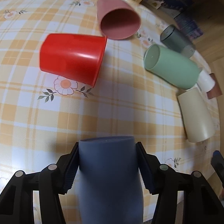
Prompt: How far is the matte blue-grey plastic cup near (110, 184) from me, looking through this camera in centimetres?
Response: 7.9

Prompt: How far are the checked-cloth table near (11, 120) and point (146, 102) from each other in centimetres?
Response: 20.1

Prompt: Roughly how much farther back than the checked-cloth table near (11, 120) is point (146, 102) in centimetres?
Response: 9.2

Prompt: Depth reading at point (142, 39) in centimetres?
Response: 23.7

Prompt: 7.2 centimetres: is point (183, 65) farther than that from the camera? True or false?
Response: true

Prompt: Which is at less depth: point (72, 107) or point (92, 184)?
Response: point (92, 184)

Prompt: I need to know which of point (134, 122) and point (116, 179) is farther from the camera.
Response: point (134, 122)

